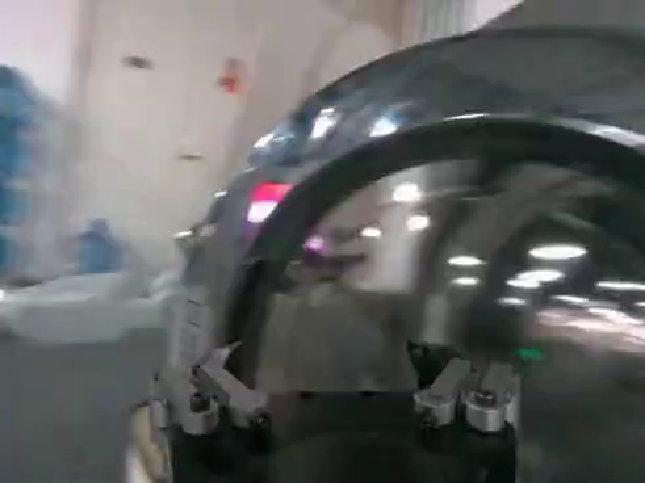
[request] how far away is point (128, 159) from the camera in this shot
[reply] 2.79 m
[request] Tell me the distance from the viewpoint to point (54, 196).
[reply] 2.64 m
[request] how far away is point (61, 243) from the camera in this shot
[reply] 2.67 m
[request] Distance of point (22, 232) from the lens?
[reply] 2.57 m
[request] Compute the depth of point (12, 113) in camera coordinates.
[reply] 2.40 m
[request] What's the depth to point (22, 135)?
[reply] 2.48 m
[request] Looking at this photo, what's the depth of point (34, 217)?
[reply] 2.60 m
